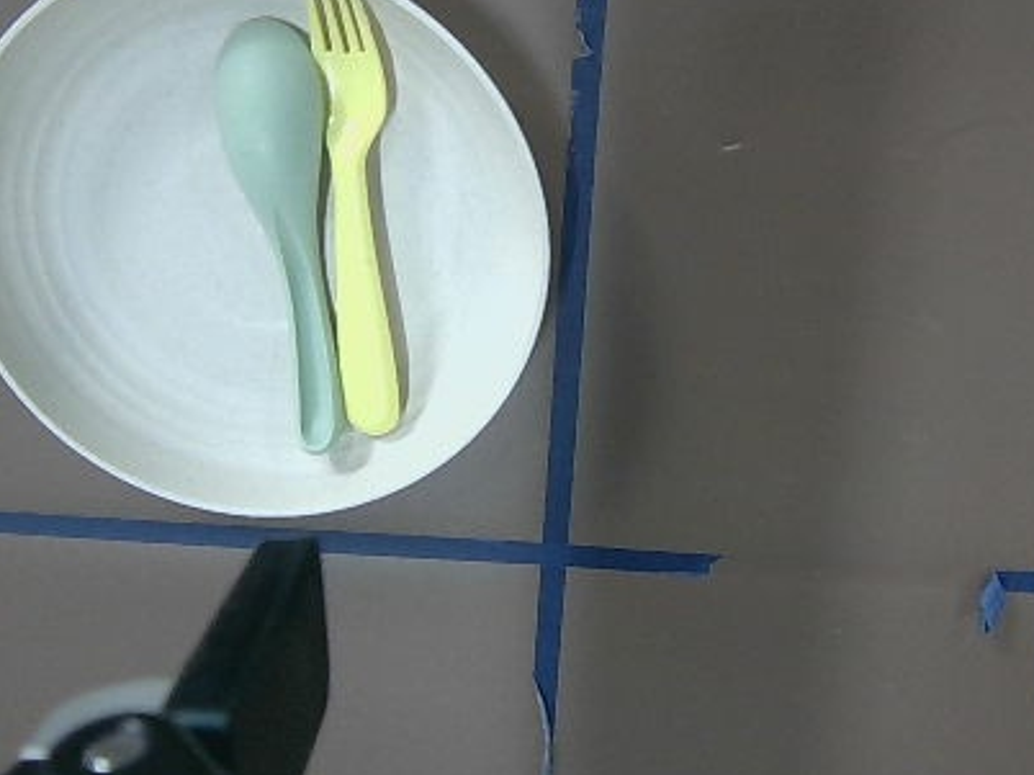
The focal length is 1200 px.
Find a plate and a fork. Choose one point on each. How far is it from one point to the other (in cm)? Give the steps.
Plate: at (119, 281), depth ≈ 42.3 cm
Fork: at (343, 29), depth ≈ 38.5 cm
Difference in the image plane ≈ 11.9 cm
Depth difference = 42.3 − 38.5 = 3.8 cm
Total distance = √(difference in the image plane² + depth difference²) = √(11.9² + 3.8²) = 12.5 cm
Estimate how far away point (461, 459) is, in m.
0.451
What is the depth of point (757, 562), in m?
0.461
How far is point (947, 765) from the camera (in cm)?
49.2
